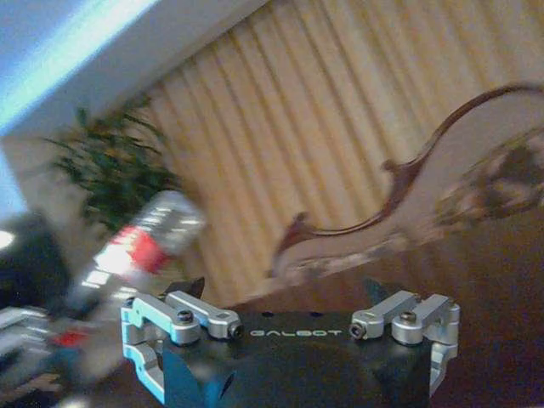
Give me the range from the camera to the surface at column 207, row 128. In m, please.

Around 2.690 m.

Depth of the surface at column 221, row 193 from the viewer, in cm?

Around 273.3 cm.

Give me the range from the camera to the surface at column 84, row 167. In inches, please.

Around 83.2 in.

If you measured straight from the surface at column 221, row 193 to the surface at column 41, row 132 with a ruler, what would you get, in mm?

Around 1519 mm.

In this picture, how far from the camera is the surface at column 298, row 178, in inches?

Around 97.3 in.

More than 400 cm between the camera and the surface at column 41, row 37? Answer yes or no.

No.

